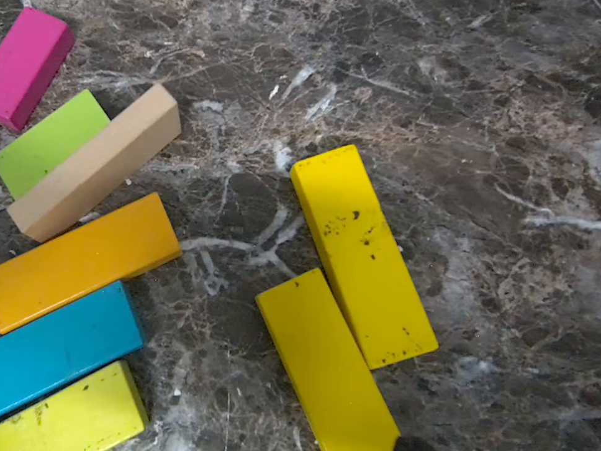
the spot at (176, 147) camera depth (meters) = 0.211
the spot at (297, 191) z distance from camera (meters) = 0.211
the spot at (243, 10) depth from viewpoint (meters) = 0.236
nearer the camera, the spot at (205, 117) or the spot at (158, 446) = spot at (158, 446)
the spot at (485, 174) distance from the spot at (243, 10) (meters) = 0.147
